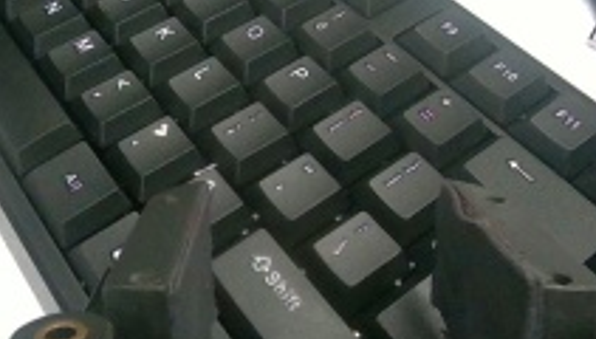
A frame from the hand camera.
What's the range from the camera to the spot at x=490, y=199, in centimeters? 9.3 cm
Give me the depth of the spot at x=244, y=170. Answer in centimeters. 13.5 cm
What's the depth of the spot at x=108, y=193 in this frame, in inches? 5.1 in
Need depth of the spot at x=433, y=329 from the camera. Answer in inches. 4.5 in
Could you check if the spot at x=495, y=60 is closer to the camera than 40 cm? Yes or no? yes
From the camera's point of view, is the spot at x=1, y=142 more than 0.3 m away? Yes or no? no
